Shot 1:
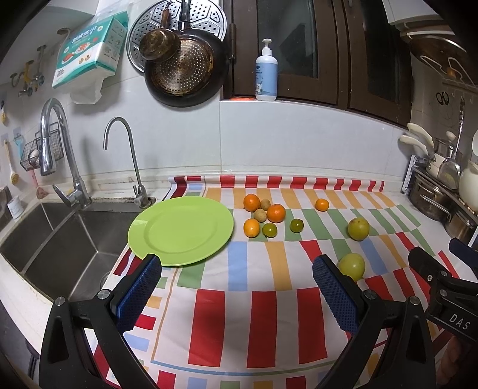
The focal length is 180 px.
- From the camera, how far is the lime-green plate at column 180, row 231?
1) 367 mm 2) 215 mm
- 1) 367 mm
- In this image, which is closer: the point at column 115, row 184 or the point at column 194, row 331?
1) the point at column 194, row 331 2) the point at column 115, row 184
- 1) the point at column 194, row 331
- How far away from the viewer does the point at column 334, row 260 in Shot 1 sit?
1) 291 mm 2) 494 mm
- 1) 291 mm
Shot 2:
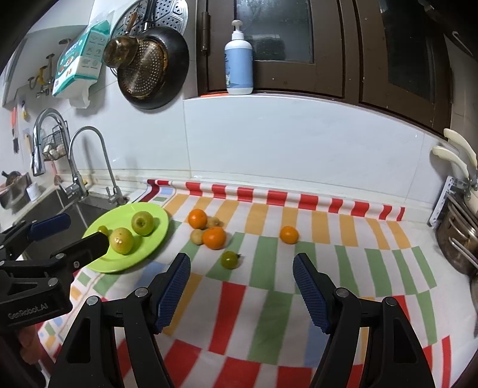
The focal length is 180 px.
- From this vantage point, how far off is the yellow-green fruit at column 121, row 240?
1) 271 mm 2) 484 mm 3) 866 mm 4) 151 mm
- 1) 271 mm
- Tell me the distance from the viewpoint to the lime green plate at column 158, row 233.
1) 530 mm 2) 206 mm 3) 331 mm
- 3) 331 mm
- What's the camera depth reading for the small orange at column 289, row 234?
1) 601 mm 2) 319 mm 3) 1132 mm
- 2) 319 mm
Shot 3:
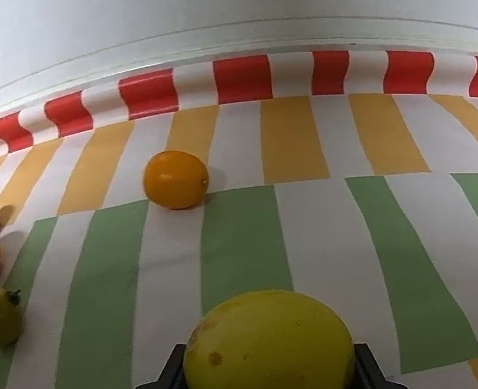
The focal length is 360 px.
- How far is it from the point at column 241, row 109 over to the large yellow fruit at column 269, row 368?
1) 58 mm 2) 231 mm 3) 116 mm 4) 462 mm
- 2) 231 mm
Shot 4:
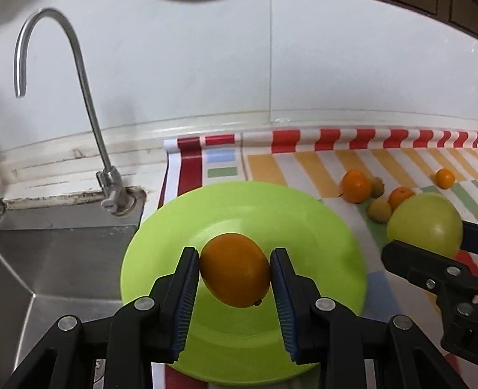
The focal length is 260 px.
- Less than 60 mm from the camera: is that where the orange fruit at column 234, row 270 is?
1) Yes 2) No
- 2) No
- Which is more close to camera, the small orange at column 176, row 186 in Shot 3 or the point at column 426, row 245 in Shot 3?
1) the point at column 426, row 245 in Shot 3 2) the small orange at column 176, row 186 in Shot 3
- 1) the point at column 426, row 245 in Shot 3
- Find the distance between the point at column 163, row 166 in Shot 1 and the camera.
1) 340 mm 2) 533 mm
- 2) 533 mm
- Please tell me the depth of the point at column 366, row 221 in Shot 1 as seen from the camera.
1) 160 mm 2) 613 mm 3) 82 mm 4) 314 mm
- 4) 314 mm
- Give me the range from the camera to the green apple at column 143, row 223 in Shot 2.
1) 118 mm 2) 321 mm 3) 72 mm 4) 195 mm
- 2) 321 mm
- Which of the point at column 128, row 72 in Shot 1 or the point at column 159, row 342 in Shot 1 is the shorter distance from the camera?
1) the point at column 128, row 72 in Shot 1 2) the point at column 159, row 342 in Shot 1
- 2) the point at column 159, row 342 in Shot 1
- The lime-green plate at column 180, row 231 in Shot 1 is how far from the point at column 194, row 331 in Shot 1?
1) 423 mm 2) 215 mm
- 2) 215 mm
